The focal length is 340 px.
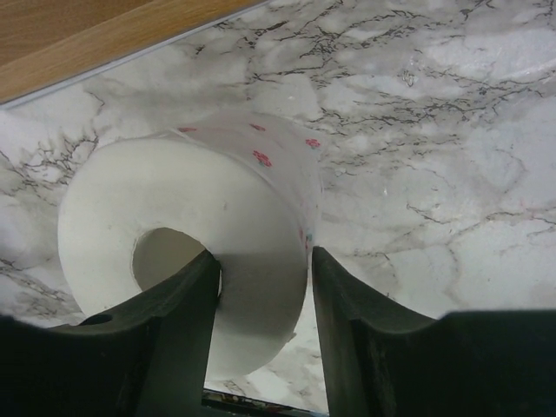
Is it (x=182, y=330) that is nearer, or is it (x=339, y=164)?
(x=182, y=330)

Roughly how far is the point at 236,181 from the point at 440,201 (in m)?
0.156

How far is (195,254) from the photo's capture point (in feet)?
0.526

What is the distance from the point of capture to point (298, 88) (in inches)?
8.47

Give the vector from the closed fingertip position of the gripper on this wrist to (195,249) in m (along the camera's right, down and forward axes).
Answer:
(-0.034, -0.001, 0.010)

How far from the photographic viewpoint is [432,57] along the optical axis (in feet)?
0.640

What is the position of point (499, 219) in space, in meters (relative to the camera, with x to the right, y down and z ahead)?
(0.140, 0.006, 0.216)

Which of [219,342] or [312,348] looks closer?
[219,342]

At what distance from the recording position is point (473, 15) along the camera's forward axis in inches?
7.27

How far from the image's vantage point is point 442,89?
199 mm

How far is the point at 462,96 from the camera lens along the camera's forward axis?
0.198 m

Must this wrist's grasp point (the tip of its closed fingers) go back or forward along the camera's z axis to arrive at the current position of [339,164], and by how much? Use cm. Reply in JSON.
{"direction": "forward", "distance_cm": 7.6}

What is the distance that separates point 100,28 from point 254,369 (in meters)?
0.222

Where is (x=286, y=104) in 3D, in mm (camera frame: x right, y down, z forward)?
(4, -68, 220)

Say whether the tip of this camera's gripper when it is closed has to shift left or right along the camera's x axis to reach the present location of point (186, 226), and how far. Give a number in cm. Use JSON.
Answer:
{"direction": "left", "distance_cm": 2.9}

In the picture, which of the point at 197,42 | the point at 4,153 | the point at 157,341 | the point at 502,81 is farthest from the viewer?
the point at 4,153

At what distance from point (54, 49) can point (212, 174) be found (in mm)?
191

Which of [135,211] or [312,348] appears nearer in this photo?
[135,211]

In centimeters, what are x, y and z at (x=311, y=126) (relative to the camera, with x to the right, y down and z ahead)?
(2.0, -5.4, 22.1)

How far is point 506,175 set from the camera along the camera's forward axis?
20.7cm

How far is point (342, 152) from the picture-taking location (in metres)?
0.222

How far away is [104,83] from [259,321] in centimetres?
20.5

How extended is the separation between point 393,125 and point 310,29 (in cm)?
7.6

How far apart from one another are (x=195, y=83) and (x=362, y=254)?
0.164m

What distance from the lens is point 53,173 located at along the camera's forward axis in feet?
0.894

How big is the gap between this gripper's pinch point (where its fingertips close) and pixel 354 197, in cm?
10.2

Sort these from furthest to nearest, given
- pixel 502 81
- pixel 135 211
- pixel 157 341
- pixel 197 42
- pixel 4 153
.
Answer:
pixel 4 153 > pixel 197 42 > pixel 502 81 > pixel 135 211 > pixel 157 341
